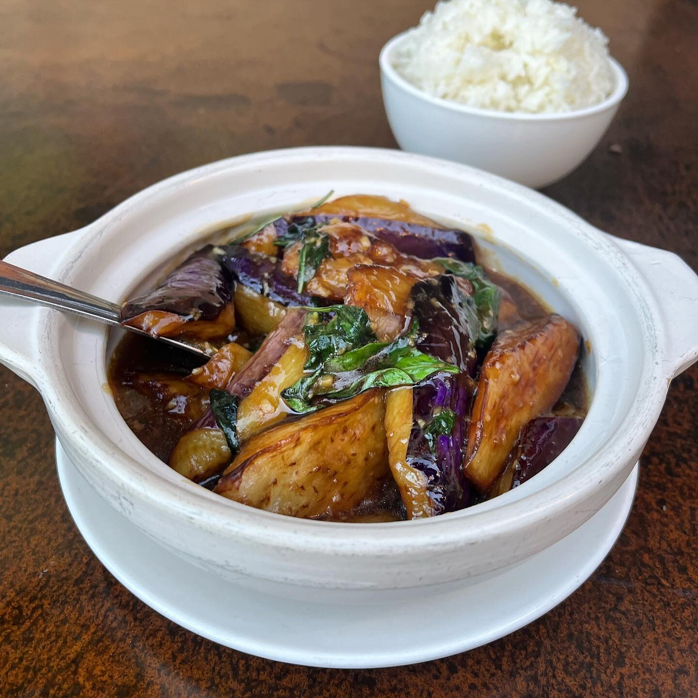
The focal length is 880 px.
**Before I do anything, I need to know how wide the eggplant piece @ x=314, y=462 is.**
About 3.3 centimetres, judging by the image.

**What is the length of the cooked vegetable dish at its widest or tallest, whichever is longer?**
16.4 centimetres or so.

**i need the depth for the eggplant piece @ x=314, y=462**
The camera is 27.9 centimetres from the eggplant piece @ x=314, y=462.

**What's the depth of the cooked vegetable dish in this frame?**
30.4 centimetres or so.

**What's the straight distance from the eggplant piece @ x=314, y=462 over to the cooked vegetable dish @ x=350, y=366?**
4.0 centimetres or so.

